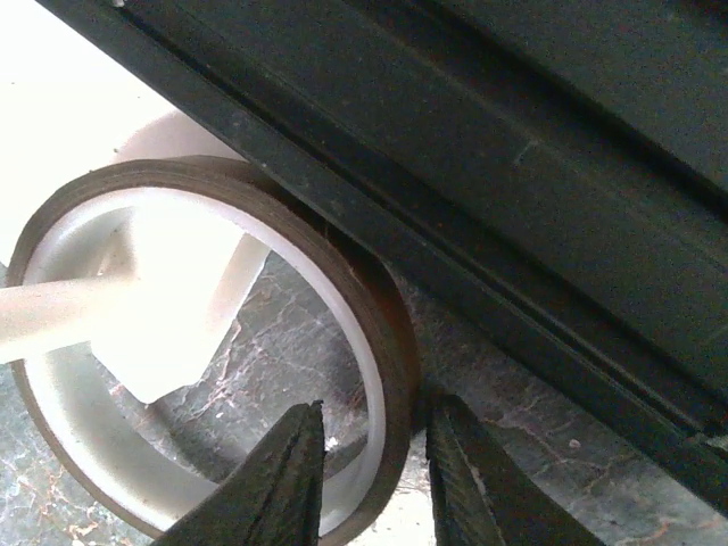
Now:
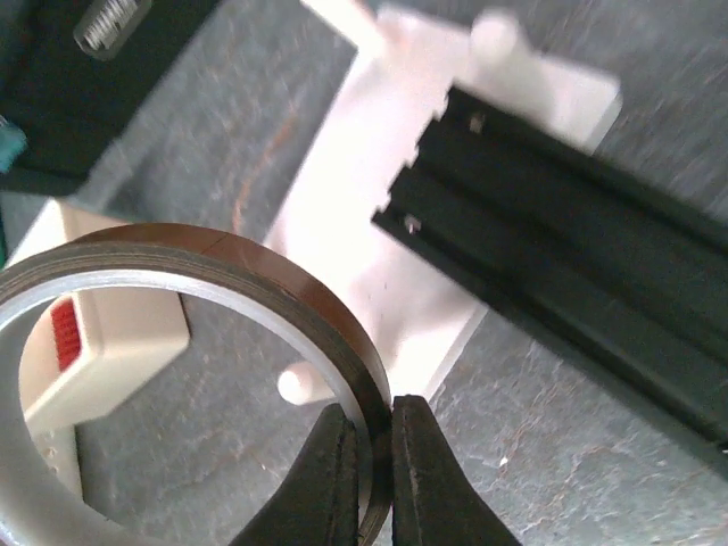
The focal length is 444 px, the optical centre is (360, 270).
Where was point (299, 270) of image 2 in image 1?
moved
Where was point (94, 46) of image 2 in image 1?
out of view
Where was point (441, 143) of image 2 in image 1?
out of view
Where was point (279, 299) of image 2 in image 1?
moved
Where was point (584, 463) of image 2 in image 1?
hidden
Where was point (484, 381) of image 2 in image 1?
[299, 317]
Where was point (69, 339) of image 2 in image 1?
out of view
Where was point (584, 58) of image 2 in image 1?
out of view
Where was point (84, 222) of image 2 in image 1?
out of view
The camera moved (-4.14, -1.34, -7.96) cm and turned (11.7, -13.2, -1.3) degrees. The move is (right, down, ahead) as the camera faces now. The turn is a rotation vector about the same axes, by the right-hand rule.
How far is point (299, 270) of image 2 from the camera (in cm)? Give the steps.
In image 1: it moved, so can't triangulate
Depth by eye ≈ 9.1 cm
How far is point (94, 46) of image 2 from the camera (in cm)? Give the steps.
In image 1: out of view, so can't triangulate
Depth by eye ≈ 28.0 cm
